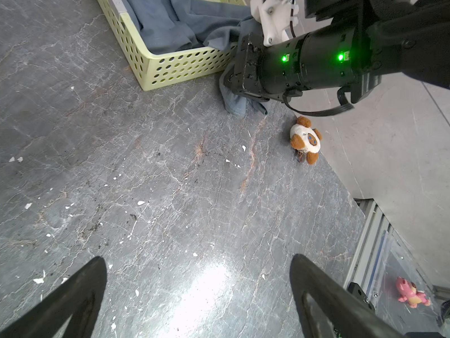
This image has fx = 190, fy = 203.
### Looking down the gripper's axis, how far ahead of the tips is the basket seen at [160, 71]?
About 23.6cm

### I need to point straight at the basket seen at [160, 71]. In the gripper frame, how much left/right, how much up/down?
5.1cm left and 7.4cm up

